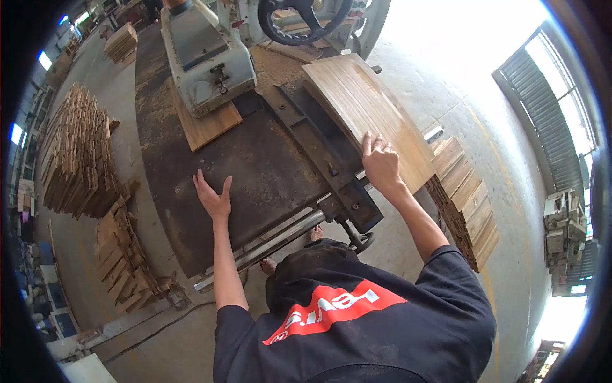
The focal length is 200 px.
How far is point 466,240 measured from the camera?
3.988 feet

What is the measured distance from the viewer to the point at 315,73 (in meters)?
0.530

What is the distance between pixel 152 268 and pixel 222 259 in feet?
4.315

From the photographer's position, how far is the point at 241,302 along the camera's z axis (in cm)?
38.0

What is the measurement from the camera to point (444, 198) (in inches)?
50.70

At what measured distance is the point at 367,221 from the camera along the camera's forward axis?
22.80 inches

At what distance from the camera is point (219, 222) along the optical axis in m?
0.514

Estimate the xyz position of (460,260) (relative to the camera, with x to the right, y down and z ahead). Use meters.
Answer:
(0.280, 0.118, 0.257)

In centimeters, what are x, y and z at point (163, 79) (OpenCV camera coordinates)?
(-70.4, -57.7, 65.1)

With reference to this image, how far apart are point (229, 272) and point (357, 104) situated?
0.579 meters

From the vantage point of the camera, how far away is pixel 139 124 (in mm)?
611

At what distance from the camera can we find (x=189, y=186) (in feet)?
1.935

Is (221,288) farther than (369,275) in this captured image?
Yes

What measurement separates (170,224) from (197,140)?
0.308 metres

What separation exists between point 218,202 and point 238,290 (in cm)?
25.3

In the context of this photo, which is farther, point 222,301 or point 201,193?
point 201,193

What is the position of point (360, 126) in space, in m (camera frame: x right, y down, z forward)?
(0.153, -0.189, 0.503)

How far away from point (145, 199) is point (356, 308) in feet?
6.314

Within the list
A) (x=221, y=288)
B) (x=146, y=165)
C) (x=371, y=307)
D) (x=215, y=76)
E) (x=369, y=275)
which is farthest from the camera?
(x=146, y=165)

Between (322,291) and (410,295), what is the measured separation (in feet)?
0.497

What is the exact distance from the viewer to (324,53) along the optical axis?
745 millimetres

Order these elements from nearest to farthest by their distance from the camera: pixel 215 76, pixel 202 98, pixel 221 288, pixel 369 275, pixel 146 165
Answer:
pixel 369 275, pixel 221 288, pixel 215 76, pixel 202 98, pixel 146 165
